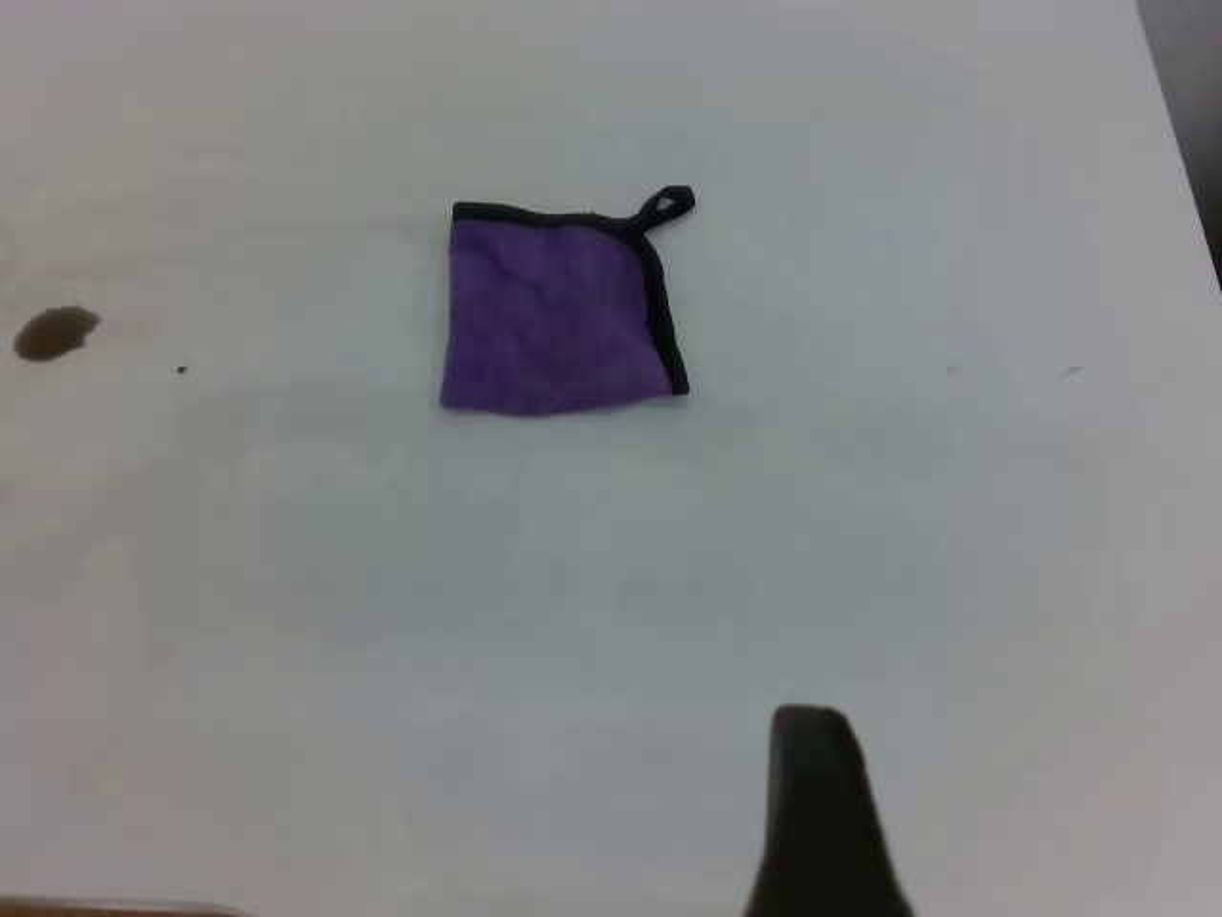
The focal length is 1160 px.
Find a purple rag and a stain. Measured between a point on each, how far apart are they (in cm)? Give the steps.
Purple rag: at (562, 325), depth ≈ 56.6 cm
Stain: at (58, 333), depth ≈ 56.9 cm
Difference in the image plane ≈ 24.4 cm
Depth difference = 56.9 - 56.6 = 0.3 cm
Straight-line distance = sqrt(difference in the image plane^2 + depth difference^2) = sqrt(24.4^2 + 0.3^2) = 24.4 cm
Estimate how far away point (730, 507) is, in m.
0.529
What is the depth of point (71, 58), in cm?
65.8
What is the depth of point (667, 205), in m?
0.612
